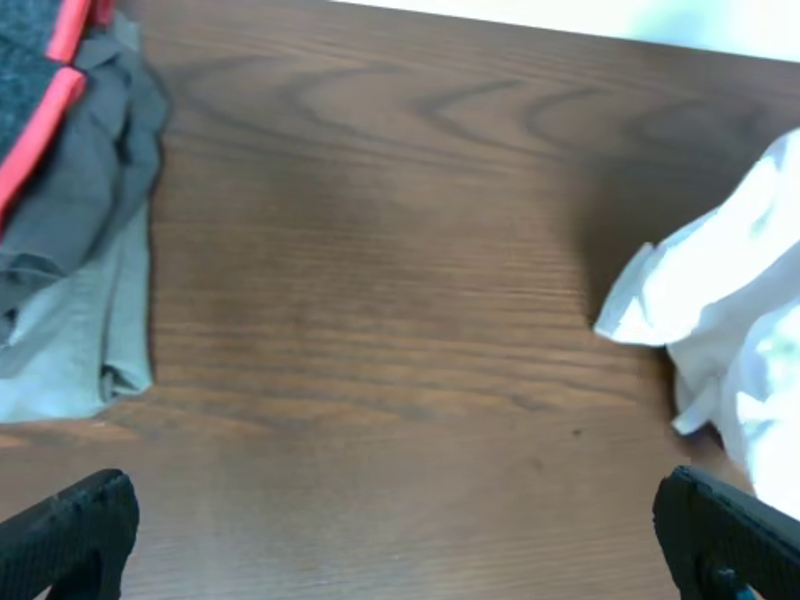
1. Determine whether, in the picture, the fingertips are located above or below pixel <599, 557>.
above
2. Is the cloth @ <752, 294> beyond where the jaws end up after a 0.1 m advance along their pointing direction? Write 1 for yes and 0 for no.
1
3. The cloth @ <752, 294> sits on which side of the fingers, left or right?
right
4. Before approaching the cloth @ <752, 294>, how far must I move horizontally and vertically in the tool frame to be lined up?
right by 0.209 m, then down by 0.065 m
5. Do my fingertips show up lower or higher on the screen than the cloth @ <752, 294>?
lower
